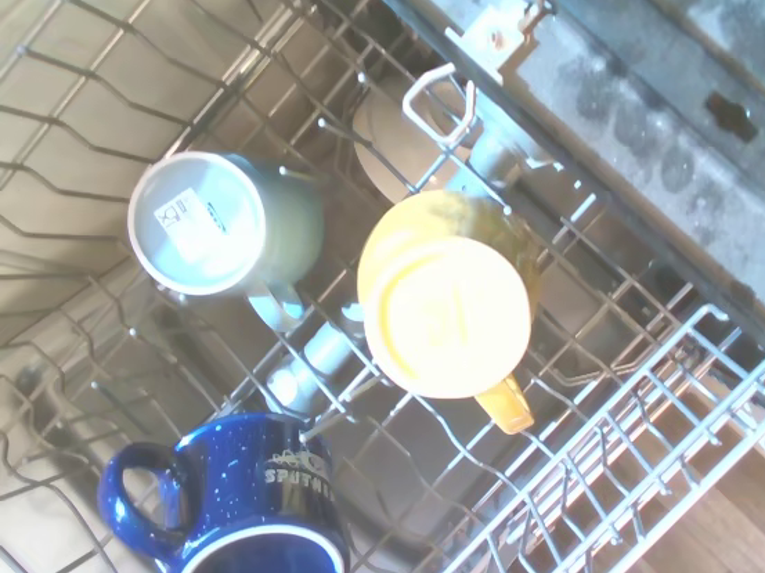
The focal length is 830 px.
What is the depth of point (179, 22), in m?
0.471
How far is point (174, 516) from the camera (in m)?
0.430
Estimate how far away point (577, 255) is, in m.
0.523
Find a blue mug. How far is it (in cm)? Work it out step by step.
Pixel: (251, 544)
Edge pixels: (137, 549), (335, 509)
Size in the image = √((335 - 137)² + (549 - 509)²) = 202 px
Physical size ≈ 10.1 cm
Depth = focal length · physical size / size in the image = 830 · 10.1 / 202 = 41.5 cm
